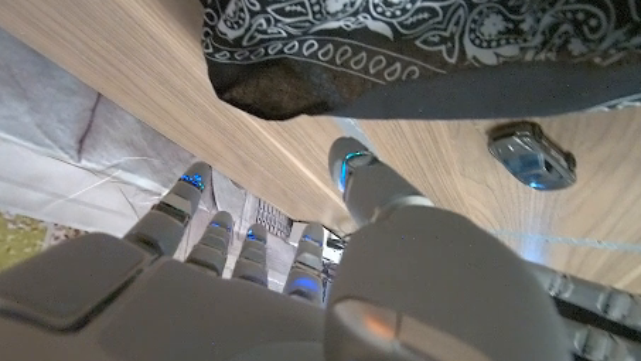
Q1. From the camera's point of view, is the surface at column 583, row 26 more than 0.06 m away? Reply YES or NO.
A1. YES.

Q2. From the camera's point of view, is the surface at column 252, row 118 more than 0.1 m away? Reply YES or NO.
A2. YES.

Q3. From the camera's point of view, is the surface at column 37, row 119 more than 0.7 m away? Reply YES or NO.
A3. NO.

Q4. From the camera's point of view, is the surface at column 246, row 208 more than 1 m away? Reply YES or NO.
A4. NO.

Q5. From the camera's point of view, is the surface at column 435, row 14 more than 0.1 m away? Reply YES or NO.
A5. YES.

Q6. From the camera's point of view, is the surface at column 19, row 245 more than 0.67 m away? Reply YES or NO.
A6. NO.

